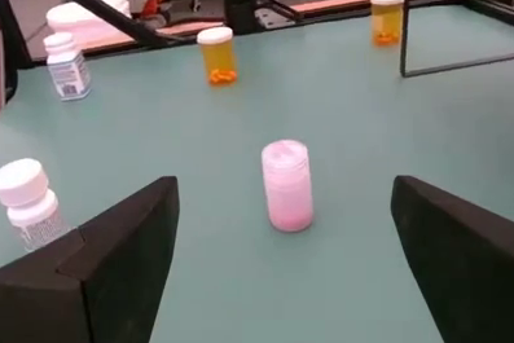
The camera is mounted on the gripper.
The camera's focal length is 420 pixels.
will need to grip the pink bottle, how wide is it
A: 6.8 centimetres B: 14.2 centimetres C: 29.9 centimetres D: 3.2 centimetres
D
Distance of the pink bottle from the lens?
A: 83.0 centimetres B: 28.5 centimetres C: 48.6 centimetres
B
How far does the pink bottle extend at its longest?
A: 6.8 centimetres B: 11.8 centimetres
A
